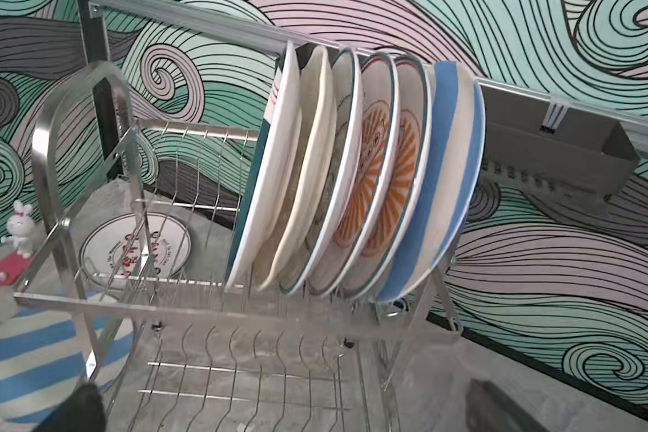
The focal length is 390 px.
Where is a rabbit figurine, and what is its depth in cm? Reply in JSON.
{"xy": [18, 225], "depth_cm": 65.7}
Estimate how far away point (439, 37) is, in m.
0.528
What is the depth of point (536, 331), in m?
0.645
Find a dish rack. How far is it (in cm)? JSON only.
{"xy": [250, 399], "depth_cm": 53.6}
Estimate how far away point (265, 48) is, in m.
0.625
